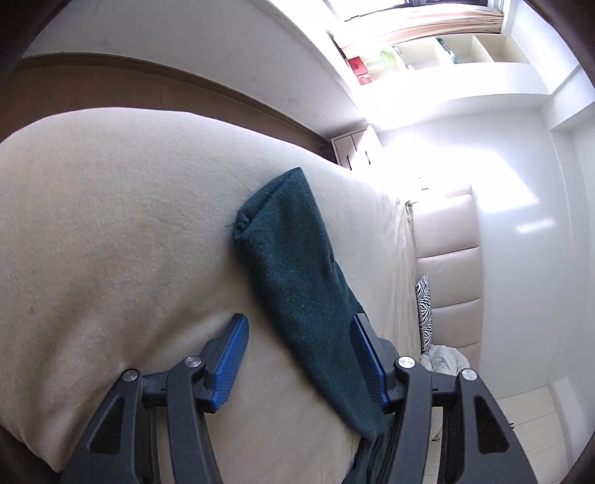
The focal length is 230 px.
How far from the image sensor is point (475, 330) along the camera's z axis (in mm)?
1502

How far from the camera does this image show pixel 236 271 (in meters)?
0.113

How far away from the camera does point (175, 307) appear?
0.083 m

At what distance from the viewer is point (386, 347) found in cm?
8.8

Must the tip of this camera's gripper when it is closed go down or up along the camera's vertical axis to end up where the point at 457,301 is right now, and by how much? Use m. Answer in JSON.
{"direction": "down", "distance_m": 0.359}

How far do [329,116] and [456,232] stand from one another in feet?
4.388

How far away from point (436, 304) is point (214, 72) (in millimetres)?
2204

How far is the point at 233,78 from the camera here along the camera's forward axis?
2.553 feet

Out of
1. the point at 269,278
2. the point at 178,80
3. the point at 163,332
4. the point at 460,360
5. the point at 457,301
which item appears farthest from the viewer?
the point at 457,301

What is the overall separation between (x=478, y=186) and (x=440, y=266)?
0.816m

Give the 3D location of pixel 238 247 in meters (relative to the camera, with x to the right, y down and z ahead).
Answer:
(-0.029, -0.004, 0.113)

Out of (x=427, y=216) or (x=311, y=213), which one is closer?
(x=311, y=213)

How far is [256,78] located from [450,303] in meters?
2.123

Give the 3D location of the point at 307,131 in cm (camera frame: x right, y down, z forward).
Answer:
(8.0, -91.3, 150.9)

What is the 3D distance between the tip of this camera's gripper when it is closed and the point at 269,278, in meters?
0.028

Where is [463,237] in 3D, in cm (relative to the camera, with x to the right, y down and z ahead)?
(138.1, -14.8, 150.2)

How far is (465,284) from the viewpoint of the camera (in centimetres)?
153.0

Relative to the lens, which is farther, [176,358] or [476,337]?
[476,337]

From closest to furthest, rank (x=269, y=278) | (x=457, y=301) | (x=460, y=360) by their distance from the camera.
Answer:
(x=269, y=278)
(x=460, y=360)
(x=457, y=301)

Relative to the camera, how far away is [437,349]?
1.420m

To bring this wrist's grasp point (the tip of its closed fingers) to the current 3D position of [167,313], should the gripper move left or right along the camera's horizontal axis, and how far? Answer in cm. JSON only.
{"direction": "left", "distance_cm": 5.2}

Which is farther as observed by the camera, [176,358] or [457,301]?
[457,301]

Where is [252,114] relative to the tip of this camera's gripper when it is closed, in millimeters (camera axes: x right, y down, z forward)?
(-231, -771, 881)

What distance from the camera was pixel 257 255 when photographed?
0.117 meters

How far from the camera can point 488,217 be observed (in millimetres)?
1443

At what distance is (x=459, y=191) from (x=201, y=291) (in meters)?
2.070

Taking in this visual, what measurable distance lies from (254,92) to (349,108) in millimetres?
675
